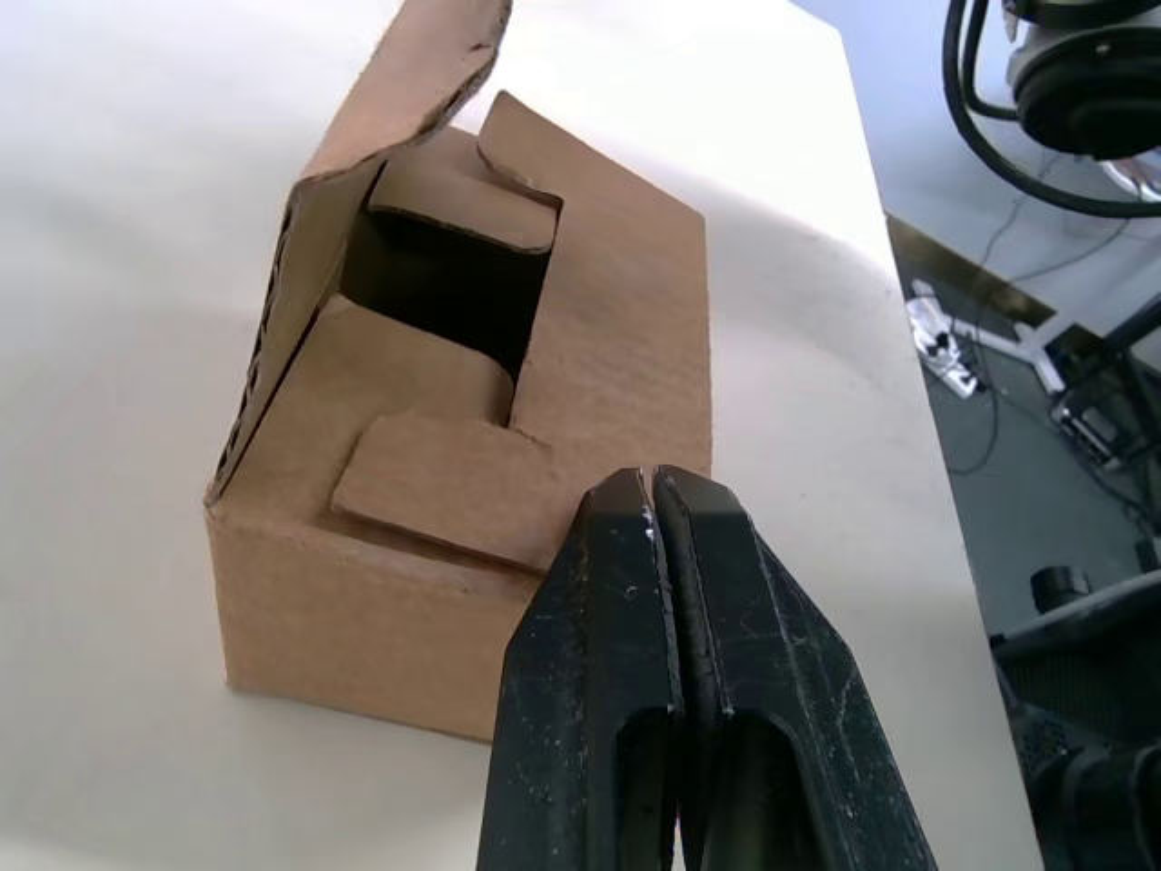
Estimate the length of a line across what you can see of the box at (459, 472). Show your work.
True span ~ 12.6 cm
Endpoints: (392, 719), (555, 128)
Span in the image = sqrt((555 - 392)**2 + (719 - 128)**2) = 613 px
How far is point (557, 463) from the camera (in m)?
0.10
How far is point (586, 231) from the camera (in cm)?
14.1
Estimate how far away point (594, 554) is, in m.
0.07
